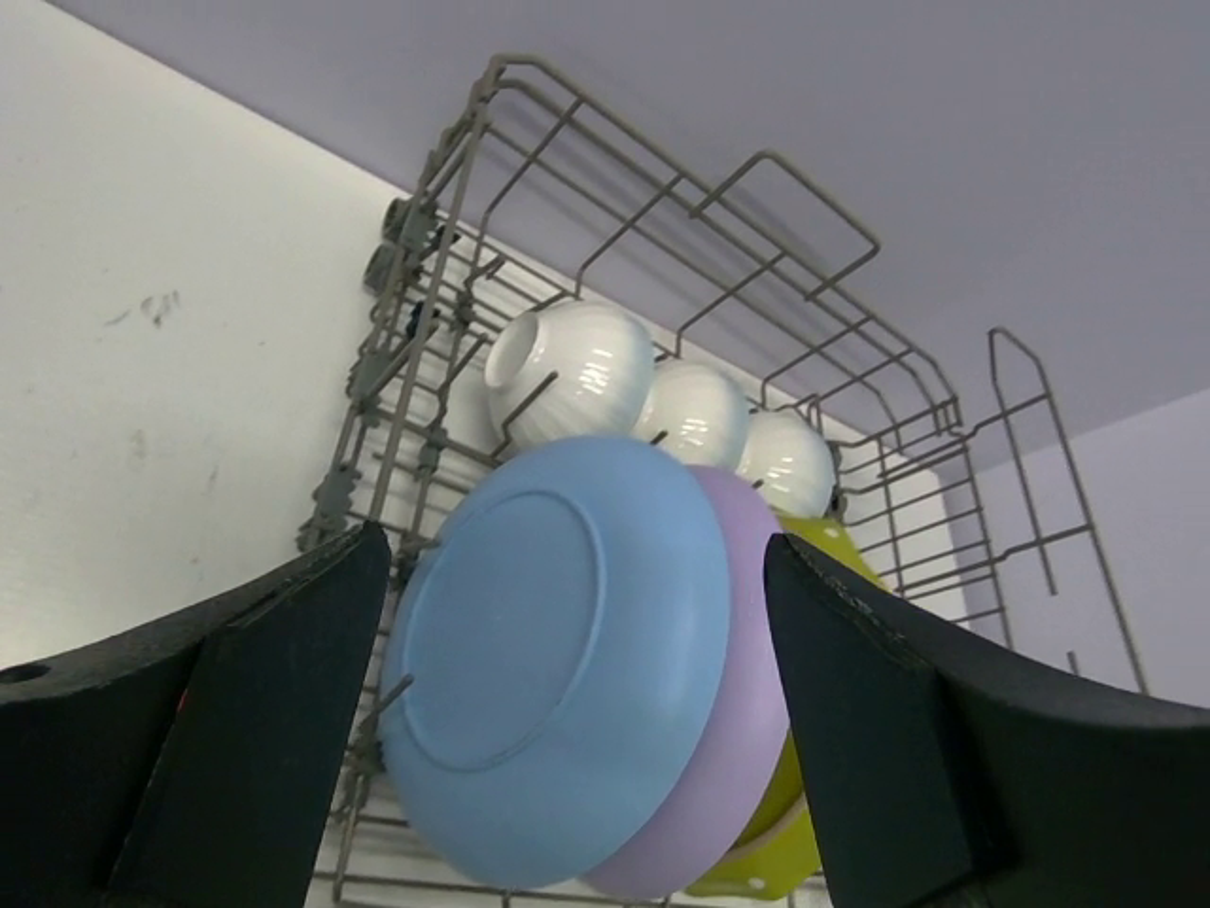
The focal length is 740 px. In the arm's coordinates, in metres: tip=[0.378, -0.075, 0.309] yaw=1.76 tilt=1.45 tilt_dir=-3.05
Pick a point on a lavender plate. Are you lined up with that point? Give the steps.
Lavender plate: pixel (711, 803)
Going straight down, the gripper lands at: (209, 738)
Gap right in the picture ≈ 0.125 m
Gap up in the picture ≈ -0.032 m
Picture right, in the arm's axes = (cos(yaw), sin(yaw)) = (cos(1.76), sin(1.76)) = (-0.188, 0.982)
Picture up, in the arm's axes = (-sin(yaw), cos(yaw)) = (-0.982, -0.188)
Move = gap right × picture right + gap up × picture up = 0.125 × (-0.188, 0.982) + (-0.032) × (-0.982, -0.188) = (0.008, 0.129) m
Goal = tip + move = (0.378, -0.075) + (0.008, 0.129) = (0.386, 0.054) m
Distance to move = √(0.008² + 0.129²) = 0.129 m
Lined up (within 0.02 m)? 0.129 ≥ 0.02, so no
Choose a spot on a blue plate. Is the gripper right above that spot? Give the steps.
Blue plate: pixel (560, 632)
Going straight down, the gripper lands at: (209, 738)
Gap right in the picture ≈ 0.077 m
Gap up in the picture ≈ 0.026 m
Picture right, in the arm's axes = (cos(yaw), sin(yaw)) = (cos(1.76), sin(1.76)) = (-0.188, 0.982)
Picture up, in the arm's axes = (-sin(yaw), cos(yaw)) = (-0.982, -0.188)
Move = gap right × picture right + gap up × picture up = 0.077 × (-0.188, 0.982) + 0.026 × (-0.982, -0.188) = (-0.040, 0.071) m
Goal = tip + move = (0.378, -0.075) + (-0.040, 0.071) = (0.338, -0.004) m
Distance to move = √((-0.040)² + 0.071²) = 0.081 m
Lined up (within 0.02 m)? 0.081 ≥ 0.02, so no
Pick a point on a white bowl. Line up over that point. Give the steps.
White bowl: pixel (598, 349)
Going straight down, the gripper lands at: (209, 738)
Gap right in the picture ≈ 0.122 m
Gap up in the picture ≈ 0.210 m
Picture right, in the arm's axes = (cos(yaw), sin(yaw)) = (cos(1.76), sin(1.76)) = (-0.188, 0.982)
Picture up, in the arm's axes = (-sin(yaw), cos(yaw)) = (-0.982, -0.188)
Move = gap right × picture right + gap up × picture up = 0.122 × (-0.188, 0.982) + 0.210 × (-0.982, -0.188) = (-0.229, 0.080) m
Goal = tip + move = (0.378, -0.075) + (-0.229, 0.080) = (0.149, 0.005) m
Distance to move = √((-0.229)² + 0.080²) = 0.243 m
Lined up already (within 0.02 m)? 0.243 ≥ 0.02, so no
